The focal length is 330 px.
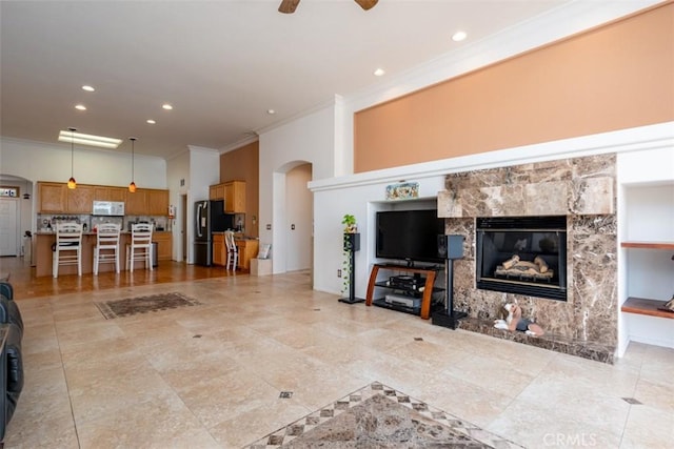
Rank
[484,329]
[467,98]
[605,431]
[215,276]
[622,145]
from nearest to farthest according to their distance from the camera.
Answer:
[605,431], [622,145], [484,329], [467,98], [215,276]

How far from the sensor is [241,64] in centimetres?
494

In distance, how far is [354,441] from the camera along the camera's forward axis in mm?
1772

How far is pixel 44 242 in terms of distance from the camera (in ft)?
24.5

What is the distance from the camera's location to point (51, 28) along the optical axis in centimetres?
399

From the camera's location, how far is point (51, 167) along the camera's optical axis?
9.63m

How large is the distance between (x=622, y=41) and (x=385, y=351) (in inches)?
158

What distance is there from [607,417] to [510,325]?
1.44 metres

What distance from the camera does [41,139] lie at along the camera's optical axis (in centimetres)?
897

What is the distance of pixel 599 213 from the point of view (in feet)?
9.63

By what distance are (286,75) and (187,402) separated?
4.74 meters

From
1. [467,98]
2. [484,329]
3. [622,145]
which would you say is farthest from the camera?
[467,98]

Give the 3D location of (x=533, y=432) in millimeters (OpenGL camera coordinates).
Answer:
(1096, -1164, -1840)

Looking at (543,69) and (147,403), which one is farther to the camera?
(543,69)

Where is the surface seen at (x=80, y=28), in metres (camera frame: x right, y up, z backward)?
(-3.11, 2.38, -4.00)

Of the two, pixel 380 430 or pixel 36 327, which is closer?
pixel 380 430

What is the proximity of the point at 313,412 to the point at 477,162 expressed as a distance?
3.08 m

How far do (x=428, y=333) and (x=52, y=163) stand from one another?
1153 centimetres

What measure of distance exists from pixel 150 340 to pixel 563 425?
3506mm

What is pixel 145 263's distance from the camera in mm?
8734

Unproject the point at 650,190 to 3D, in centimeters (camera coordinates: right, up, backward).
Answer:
(301, 32, -317)

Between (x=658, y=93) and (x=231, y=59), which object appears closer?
(x=658, y=93)

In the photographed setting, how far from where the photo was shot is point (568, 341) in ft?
9.91
